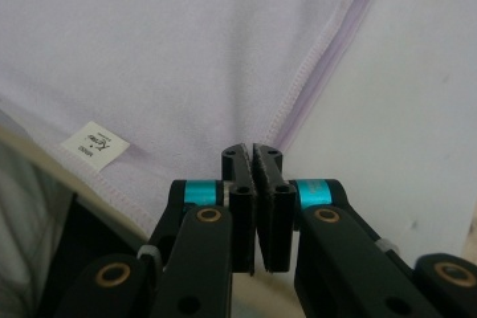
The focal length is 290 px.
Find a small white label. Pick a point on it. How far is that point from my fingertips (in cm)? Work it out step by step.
Where the fingertips would meet: pixel (242, 175), depth ~ 11.2 cm
Small white label: pixel (96, 146), depth ~ 17.2 cm
Forward = object depth - fingertip depth = 17.2 - 11.2 = 6.0 cm
Right of the fingertips ~ -8.2 cm
Down from the fingertips ~ -1.4 cm
Straight-line distance = sqrt(forward**2 + right**2 + down**2) = sqrt(6.0**2 + (-8.2)**2 + (-1.4)**2) = 10.3 cm
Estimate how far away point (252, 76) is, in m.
0.170
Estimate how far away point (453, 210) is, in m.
0.115
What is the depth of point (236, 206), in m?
0.080
